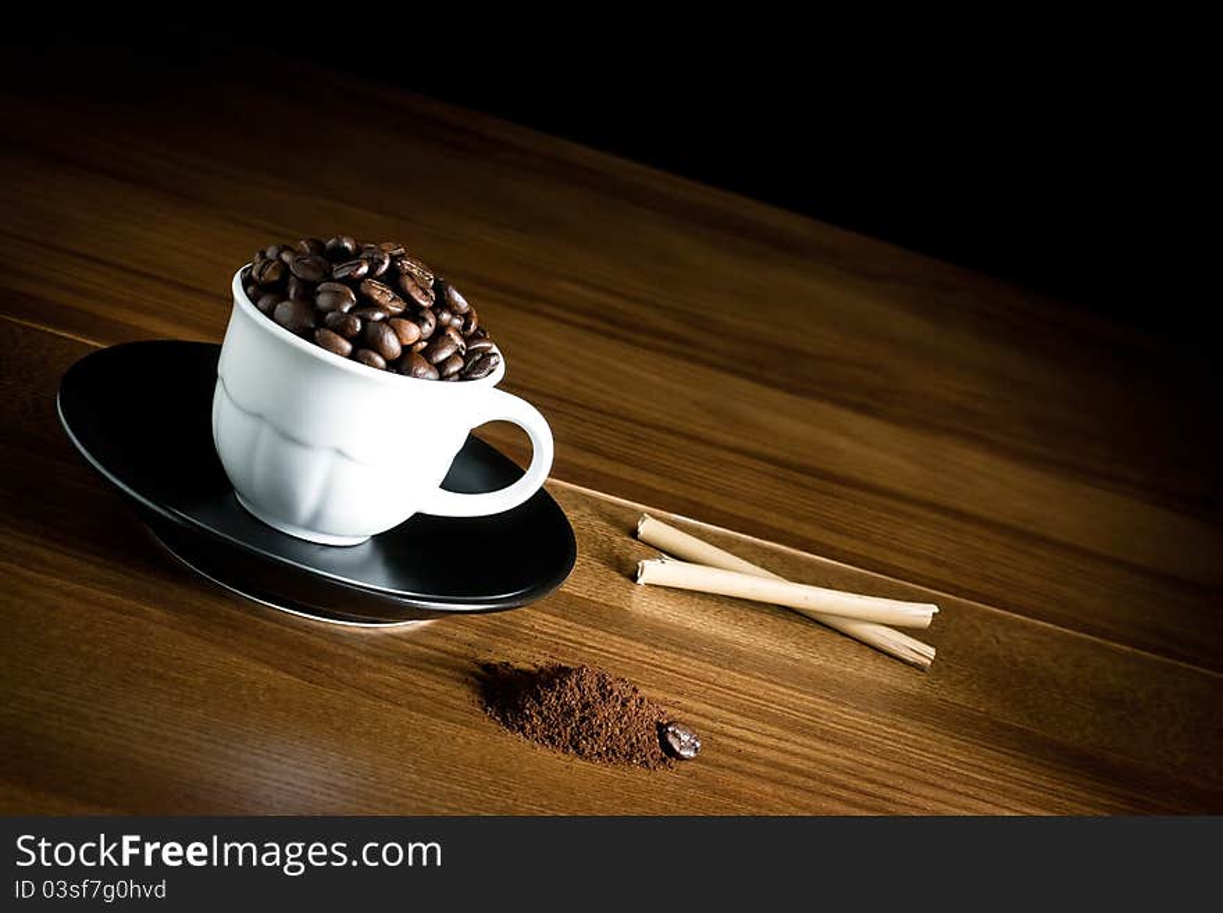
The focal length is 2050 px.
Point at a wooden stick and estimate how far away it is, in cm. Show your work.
Pixel: (740, 564)
Endpoints: (639, 523), (931, 662)
Size in the image = √((931 - 639)² + (662 - 523)²) = 323 px
Real size ≈ 10.8 cm
Depth = focal length × real size / size in the image = 2050 × 10.8 / 323 = 68.5 cm
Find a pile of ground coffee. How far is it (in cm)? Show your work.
Pixel: (578, 713)
Endpoints: (481, 683), (698, 744)
Size in the image = √((698 - 481)² + (744 - 683)²) = 225 px
Real size ≈ 6.4 cm
Depth = focal length × real size / size in the image = 2050 × 6.4 / 225 = 58.3 cm
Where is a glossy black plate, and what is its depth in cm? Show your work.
Pixel: (280, 567)
Endpoints: (59, 405), (542, 596)
Size in the image = √((542 - 59)² + (596 - 405)²) = 519 px
Real size ≈ 15.0 cm
Depth = focal length × real size / size in the image = 2050 × 15.0 / 519 = 59.2 cm
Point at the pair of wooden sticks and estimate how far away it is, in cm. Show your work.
Pixel: (784, 592)
Endpoints: (637, 534), (931, 648)
Size in the image = √((931 - 637)² + (648 - 534)²) = 315 px
Real size ≈ 10.5 cm
Depth = focal length × real size / size in the image = 2050 × 10.5 / 315 = 68.3 cm
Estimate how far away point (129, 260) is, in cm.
76.9
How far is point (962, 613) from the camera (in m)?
0.740
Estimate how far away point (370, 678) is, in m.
0.570
